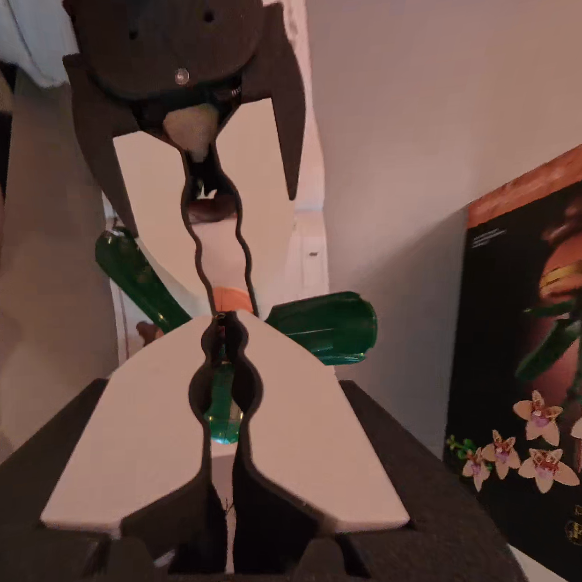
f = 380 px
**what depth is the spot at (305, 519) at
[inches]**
2.4

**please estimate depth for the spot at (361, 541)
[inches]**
2.3

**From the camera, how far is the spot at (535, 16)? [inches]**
16.5

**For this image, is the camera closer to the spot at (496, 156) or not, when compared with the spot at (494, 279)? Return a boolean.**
False

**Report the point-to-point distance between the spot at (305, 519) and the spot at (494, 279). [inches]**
12.1

